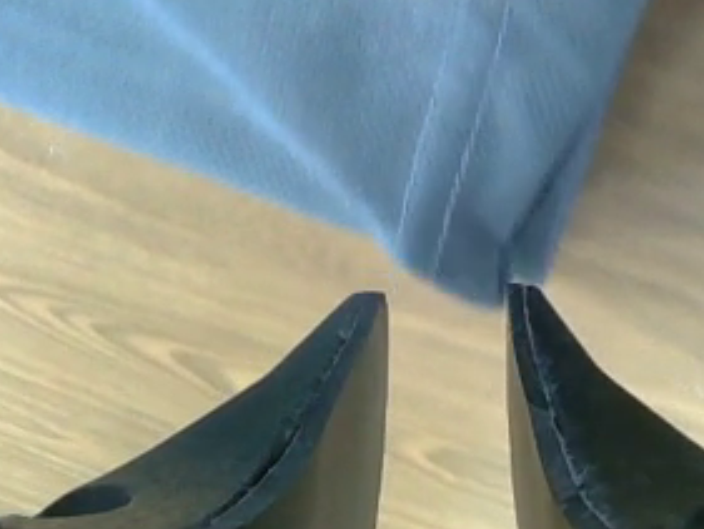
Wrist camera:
Check whether the distance from the camera to the spot at (266, 78) is below 40 cm. Answer: yes
Order the spot at (607, 66) and the spot at (194, 251) by distance to the camera: which is closest? Answer in a sentence. Answer: Weighing the spot at (607, 66) against the spot at (194, 251) for camera distance, the nearer is the spot at (607, 66).
camera distance: the spot at (532, 404) less than the spot at (577, 124)? Answer: yes
How far into the scene is the spot at (269, 439), counting from the camera? Answer in a sentence. Answer: The range from the camera to the spot at (269, 439) is 9.2 cm.
